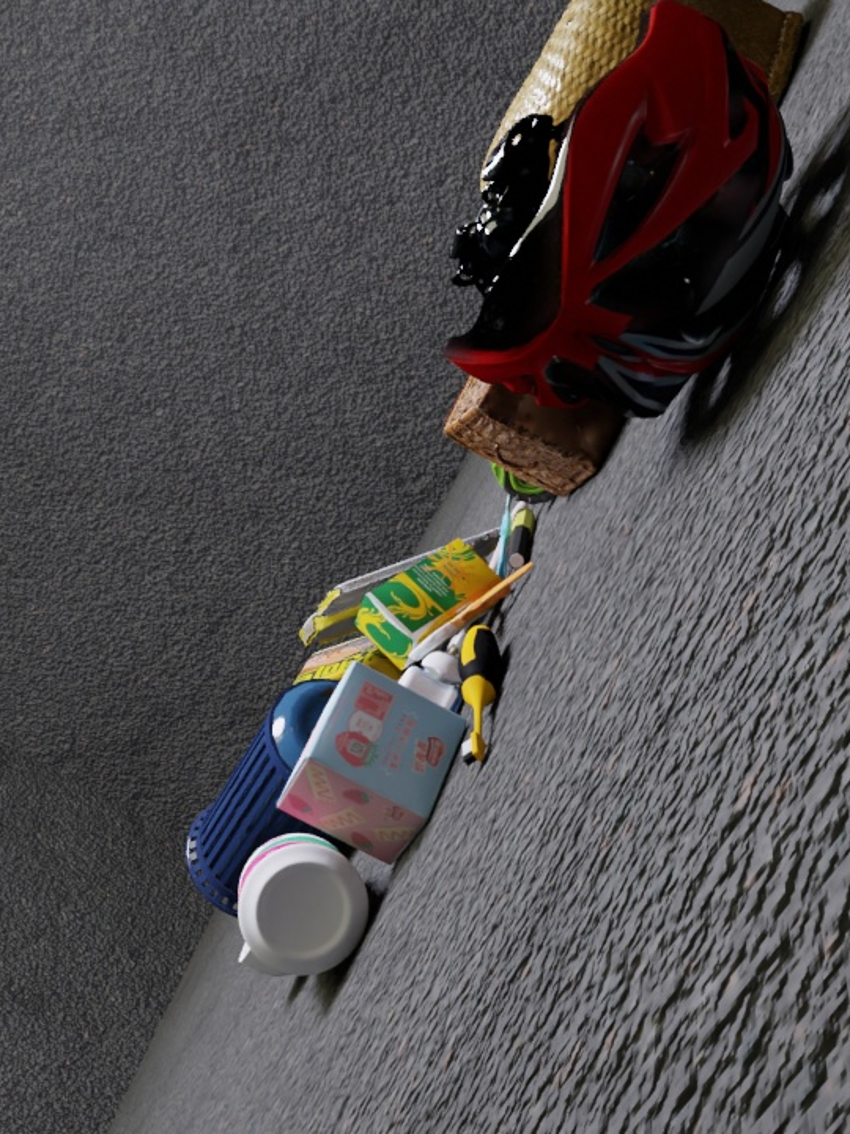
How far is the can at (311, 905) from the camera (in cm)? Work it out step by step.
Opposite edges: (303, 833), (303, 976)
Real size parallel to the image plane ≈ 10.4 cm
Size in pixels = 976 - 833 = 143 px
Focal length ≈ 1440 px
Depth = focal length × real size / size in pixels = 1440 × 10.4 / 143 = 104.7 cm
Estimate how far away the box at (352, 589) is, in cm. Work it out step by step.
Opposite edges: (298, 637), (495, 527)
Real size parallel to the image plane ≈ 21.8 cm
Size in pixels = √((495 - 298)² + (637 - 527)²) = 226 px
Depth = focal length × real size / size in pixels = 1440 × 21.8 / 226 = 138.9 cm
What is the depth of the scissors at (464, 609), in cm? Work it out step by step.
Opposite edges: (407, 655), (534, 563)
Real size parallel to the image plane ≈ 12.5 cm
Size in pixels = √((534 - 407)² + (655 - 563)²) = 157 px
Depth = focal length × real size / size in pixels = 1440 × 12.5 / 157 = 114.6 cm
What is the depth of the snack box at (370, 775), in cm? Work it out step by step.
Opposite edges: (411, 690), (334, 838)
Real size parallel to the image plane ≈ 11.8 cm
Size in pixels = √((411 - 334)² + (838 - 690)²) = 167 px
Depth = focal length × real size / size in pixels = 1440 × 11.8 / 167 = 101.7 cm
